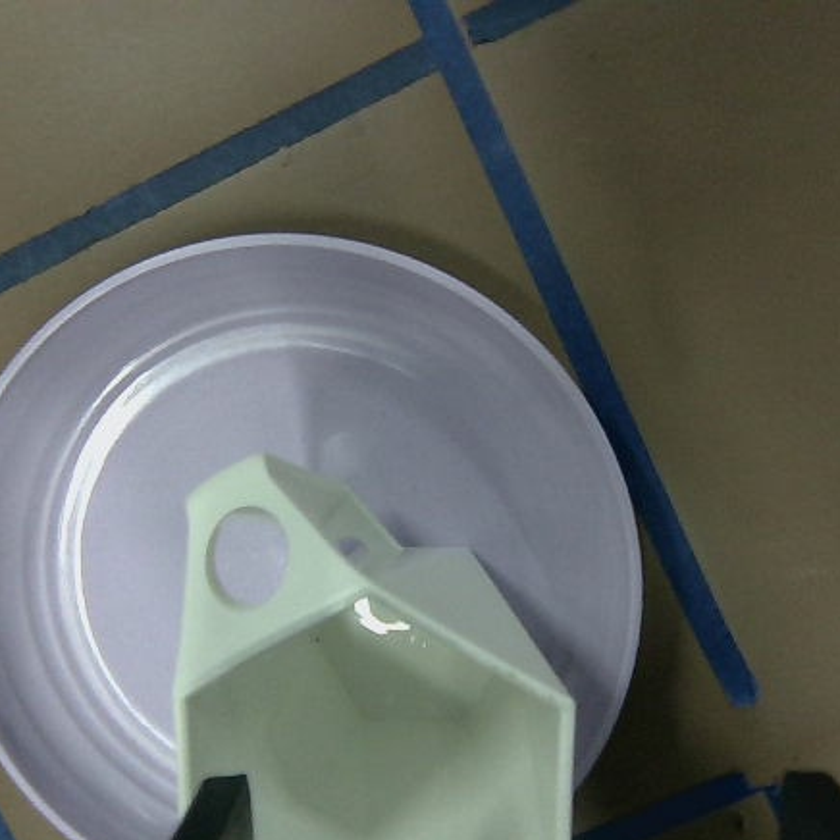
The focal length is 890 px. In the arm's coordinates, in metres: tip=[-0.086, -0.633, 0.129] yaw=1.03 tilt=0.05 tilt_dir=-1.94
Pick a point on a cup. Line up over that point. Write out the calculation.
Cup: pixel (390, 752)
Where the gripper would land: (511, 607)
Offset right in the image ≈ -0.036 m
Offset up in the image ≈ -0.040 m
Image right, in the arm's axes = (cos(yaw), sin(yaw)) = (cos(1.03), sin(1.03)) = (0.515, 0.857)
Image up, in the arm's axes = (-sin(yaw), cos(yaw)) = (-0.857, 0.515)
Move = offset right × image right + offset up × image up = -0.036 × (0.515, 0.857) + (-0.040) × (-0.857, 0.515) = (0.016, -0.051) m
New position = tip + move = (-0.086, -0.633) + (0.016, -0.051) = (-0.070, -0.684) m
Length of the move = √(0.016² + (-0.051)²) = 0.053 m
Lined up before moving (within 0.02 m)? 0.053 ≥ 0.02, so no
